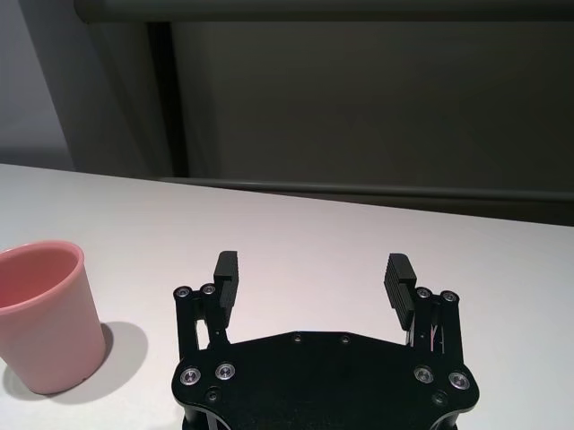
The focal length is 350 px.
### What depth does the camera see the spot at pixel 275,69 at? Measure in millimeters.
827 mm

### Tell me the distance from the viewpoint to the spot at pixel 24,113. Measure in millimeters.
580 mm

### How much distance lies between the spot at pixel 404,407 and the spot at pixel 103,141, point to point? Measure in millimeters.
753 mm

